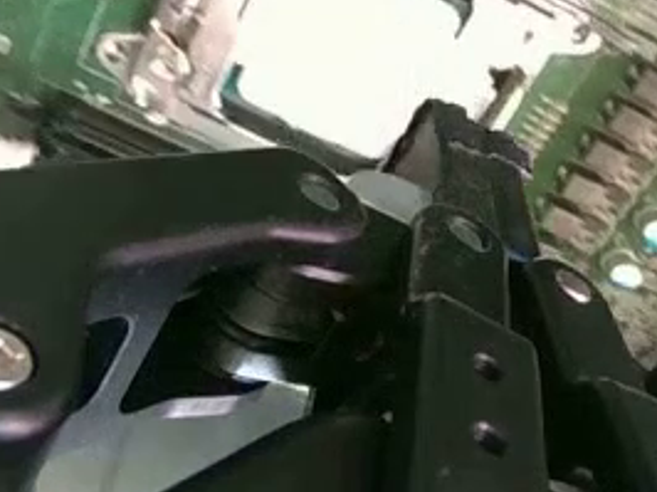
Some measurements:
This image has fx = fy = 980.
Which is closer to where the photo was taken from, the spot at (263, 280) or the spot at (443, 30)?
spot at (263, 280)
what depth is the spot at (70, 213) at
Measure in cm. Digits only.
8.8
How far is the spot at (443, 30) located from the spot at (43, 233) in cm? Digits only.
15.1
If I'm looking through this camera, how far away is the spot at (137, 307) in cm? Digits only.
9.2
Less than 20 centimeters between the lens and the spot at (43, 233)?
yes
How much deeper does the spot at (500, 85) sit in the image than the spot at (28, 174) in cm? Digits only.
14.0
